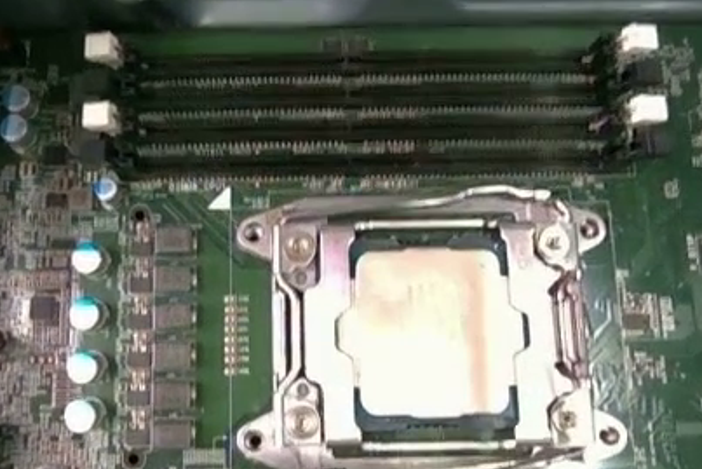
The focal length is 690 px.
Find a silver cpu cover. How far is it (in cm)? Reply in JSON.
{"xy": [431, 326], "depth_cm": 18.1}
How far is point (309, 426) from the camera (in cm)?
17.8
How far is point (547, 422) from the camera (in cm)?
17.8
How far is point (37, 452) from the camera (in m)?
0.183
